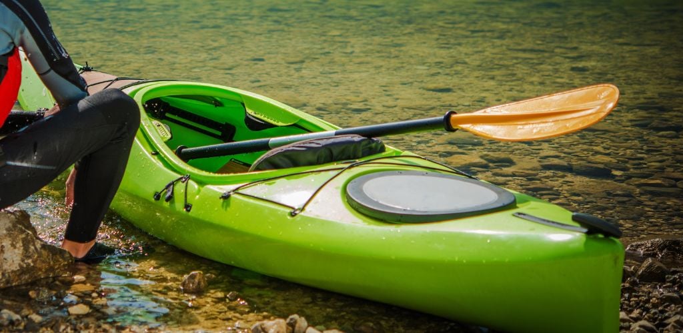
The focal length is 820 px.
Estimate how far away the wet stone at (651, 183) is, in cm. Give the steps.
Endpoints: (626, 181), (677, 181)
Actual span ≈ 28.0 cm
Span in the image = 677 - 626 = 51 px
Depth = focal length × actual span / span in the image = 820 × 28.0 / 51 = 450.2 cm
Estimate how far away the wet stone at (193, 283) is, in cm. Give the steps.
Endpoints: (180, 284), (207, 284)
Actual span ≈ 10.4 cm
Span in the image = 207 - 180 = 27 px
Depth = focal length × actual span / span in the image = 820 × 10.4 / 27 = 315.9 cm
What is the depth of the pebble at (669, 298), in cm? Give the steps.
Endpoints: (659, 297), (682, 301)
Actual span ≈ 9.1 cm
Span in the image = √((682 - 659)² + (301 - 297)²) = 23 px
Depth = focal length × actual span / span in the image = 820 × 9.1 / 23 = 324.4 cm
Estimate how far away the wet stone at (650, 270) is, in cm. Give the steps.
Endpoints: (636, 271), (668, 271)
Actual span ≈ 12.7 cm
Span in the image = 668 - 636 = 32 px
Depth = focal length × actual span / span in the image = 820 × 12.7 / 32 = 325.4 cm
